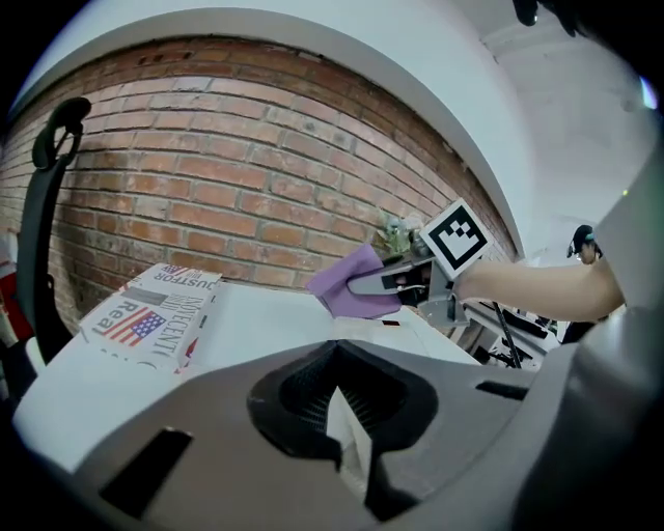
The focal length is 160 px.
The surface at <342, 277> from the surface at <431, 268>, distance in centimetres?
12.0

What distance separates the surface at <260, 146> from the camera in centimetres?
30.7

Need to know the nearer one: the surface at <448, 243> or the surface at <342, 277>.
surface at <448, 243>

